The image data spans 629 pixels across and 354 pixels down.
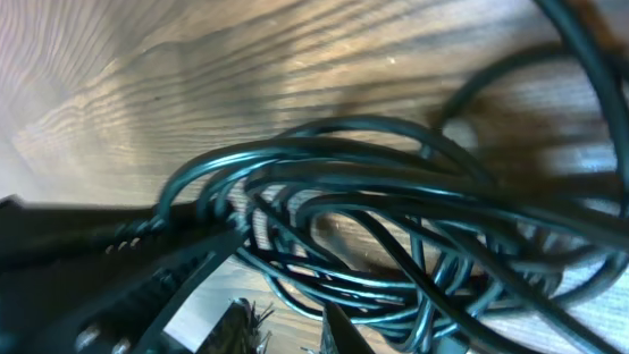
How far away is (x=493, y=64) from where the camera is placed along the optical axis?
95 mm

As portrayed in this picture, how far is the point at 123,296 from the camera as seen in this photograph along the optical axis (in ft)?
0.373

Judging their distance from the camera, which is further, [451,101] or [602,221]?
[451,101]

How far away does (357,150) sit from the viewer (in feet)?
0.356

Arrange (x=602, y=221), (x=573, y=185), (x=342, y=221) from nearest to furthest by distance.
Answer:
1. (x=602, y=221)
2. (x=573, y=185)
3. (x=342, y=221)

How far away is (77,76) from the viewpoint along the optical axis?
274 millimetres

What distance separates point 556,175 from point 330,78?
0.240 ft

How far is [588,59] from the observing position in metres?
0.082

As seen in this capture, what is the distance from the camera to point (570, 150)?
0.095 m

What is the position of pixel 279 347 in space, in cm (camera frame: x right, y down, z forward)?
(-3.0, 14.9, 31.5)

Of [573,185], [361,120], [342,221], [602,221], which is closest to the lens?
[602,221]

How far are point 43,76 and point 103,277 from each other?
317 mm

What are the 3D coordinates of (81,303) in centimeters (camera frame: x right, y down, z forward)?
(-6.9, 3.8, 10.4)

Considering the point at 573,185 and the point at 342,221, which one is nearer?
the point at 573,185

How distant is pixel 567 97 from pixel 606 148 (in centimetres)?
1.5

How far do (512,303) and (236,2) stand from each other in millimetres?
145

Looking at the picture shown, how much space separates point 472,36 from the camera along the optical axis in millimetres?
95

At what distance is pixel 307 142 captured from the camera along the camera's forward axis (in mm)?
108

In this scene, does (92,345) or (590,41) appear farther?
(92,345)

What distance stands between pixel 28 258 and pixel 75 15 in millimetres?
178

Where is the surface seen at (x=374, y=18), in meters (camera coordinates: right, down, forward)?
(0.017, -0.046, 0.108)

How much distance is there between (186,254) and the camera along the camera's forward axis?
126mm

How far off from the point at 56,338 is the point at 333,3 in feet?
0.429
